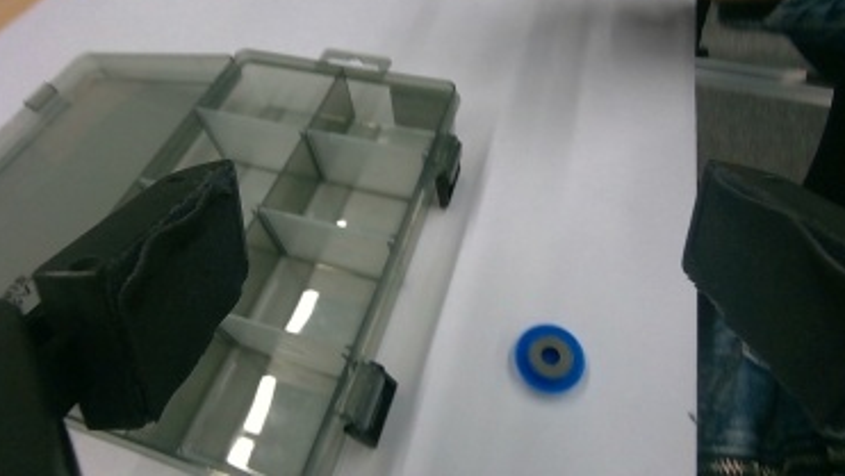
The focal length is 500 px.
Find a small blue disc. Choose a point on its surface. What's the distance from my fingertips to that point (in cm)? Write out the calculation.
Where the fingertips would meet: pixel (454, 181), depth ≈ 10.8 cm
Small blue disc: pixel (547, 356), depth ≈ 21.1 cm
Forward = object depth - fingertip depth = 21.1 - 10.8 = 10.3 cm
Right of the fingertips ≈ 4.4 cm
Down from the fingertips ≈ 7.0 cm
Total distance = √(forward² + right² + down²) = √(10.3² + 4.4² + 7.0²) = 13.2 cm
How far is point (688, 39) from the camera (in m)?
0.337
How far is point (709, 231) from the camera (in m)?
0.085
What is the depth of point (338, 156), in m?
0.253
